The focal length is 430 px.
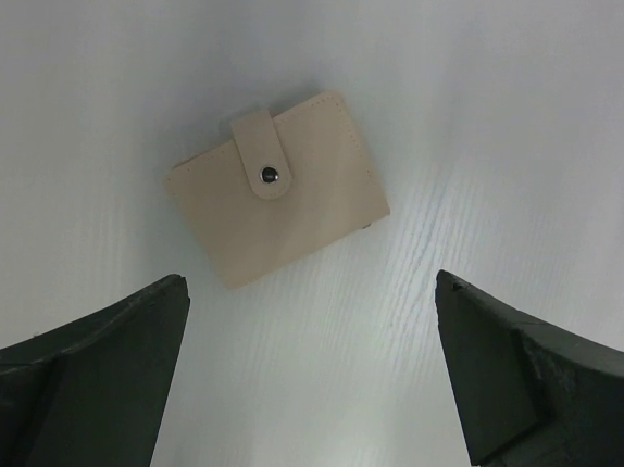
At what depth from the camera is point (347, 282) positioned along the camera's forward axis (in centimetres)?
26.0

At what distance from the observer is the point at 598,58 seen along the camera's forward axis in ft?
0.83

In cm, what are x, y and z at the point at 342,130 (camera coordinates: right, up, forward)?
(1.7, 5.6, 23.0)

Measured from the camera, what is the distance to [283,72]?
0.23m

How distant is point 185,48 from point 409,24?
0.407ft

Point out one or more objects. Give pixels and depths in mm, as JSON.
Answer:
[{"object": "card holder", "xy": [276, 189], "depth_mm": 227}]

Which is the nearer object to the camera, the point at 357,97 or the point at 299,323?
the point at 357,97

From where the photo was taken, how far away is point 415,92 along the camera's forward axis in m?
0.24

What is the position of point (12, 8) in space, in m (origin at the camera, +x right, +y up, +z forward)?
(-0.153, 0.115, 0.211)

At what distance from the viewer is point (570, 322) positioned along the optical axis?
0.28 metres

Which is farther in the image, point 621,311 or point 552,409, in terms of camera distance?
point 621,311

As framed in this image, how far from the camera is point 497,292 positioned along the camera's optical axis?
0.899 ft

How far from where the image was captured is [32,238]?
0.765 feet

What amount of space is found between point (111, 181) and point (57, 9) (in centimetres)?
9.1

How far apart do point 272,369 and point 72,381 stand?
0.645ft

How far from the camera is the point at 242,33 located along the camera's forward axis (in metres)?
0.23

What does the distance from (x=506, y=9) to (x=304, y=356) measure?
0.24 m
